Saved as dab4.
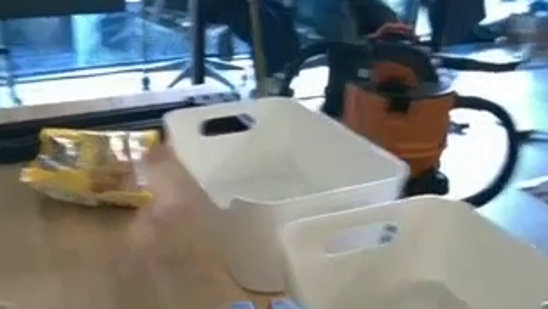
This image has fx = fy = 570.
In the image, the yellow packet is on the left.
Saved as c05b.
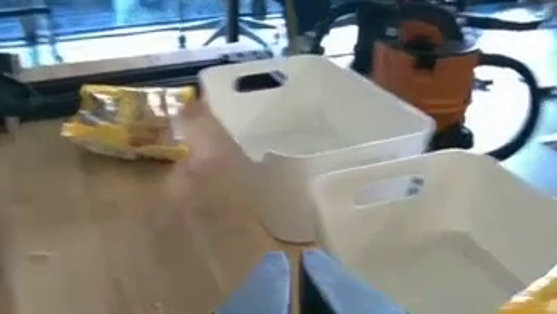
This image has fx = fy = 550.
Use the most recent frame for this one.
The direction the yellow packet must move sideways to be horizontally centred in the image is right.
